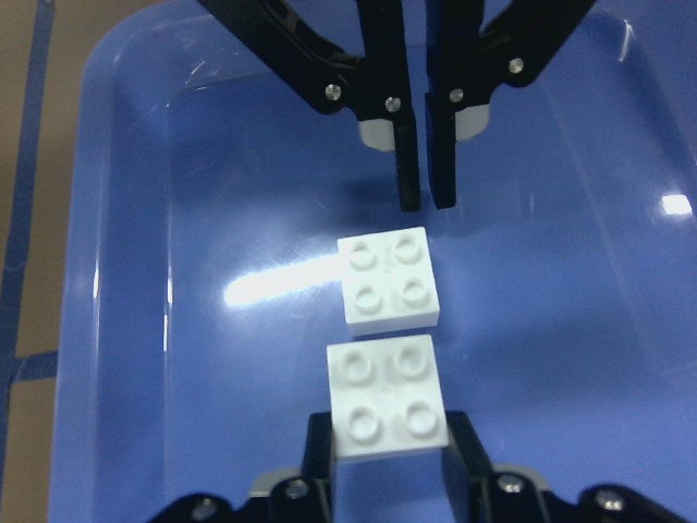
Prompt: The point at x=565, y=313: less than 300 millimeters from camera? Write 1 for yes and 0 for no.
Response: 1

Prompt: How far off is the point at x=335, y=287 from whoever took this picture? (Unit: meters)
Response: 0.193 meters

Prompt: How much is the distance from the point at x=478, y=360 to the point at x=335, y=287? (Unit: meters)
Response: 0.058 meters

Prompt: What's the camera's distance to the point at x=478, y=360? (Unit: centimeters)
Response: 17.8 centimeters

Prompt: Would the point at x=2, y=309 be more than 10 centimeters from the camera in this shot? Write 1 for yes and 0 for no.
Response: 1

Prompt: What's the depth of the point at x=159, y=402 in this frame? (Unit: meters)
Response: 0.181 meters

